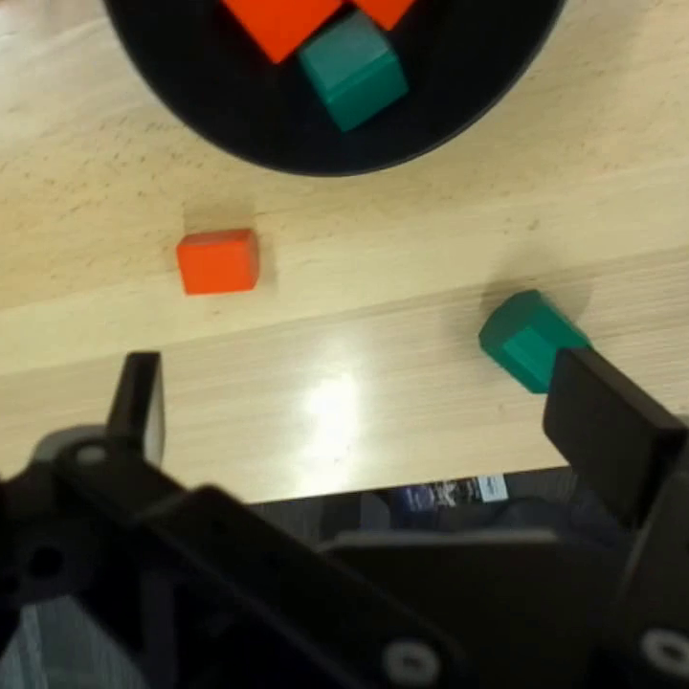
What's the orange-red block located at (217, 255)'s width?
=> Approx. 41 millimeters.
